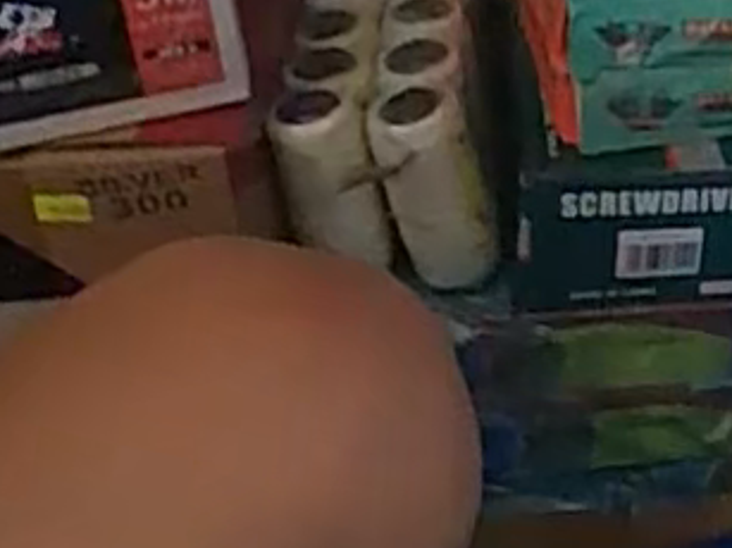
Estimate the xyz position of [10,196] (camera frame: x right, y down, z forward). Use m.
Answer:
(-0.141, -0.032, 0.600)

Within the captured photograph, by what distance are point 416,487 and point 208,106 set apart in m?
0.292

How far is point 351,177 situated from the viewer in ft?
2.079

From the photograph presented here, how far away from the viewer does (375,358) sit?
1.117 ft

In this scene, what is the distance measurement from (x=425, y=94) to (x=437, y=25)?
6.5 centimetres

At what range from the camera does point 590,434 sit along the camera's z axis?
0.668 metres

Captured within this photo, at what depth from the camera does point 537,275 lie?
624mm

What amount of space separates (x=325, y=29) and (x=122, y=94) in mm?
153

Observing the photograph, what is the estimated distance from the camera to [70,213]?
0.597m

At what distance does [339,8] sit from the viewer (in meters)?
0.727

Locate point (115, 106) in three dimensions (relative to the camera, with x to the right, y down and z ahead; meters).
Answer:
(-0.099, -0.069, 0.589)

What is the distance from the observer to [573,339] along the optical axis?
2.101 feet

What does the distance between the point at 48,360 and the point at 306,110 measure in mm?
303

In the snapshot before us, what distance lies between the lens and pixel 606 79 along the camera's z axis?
0.590 meters

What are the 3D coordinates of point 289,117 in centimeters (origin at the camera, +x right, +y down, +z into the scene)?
(-3.2, -7.0, 63.1)

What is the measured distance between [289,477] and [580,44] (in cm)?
30.7

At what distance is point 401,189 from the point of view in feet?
2.077
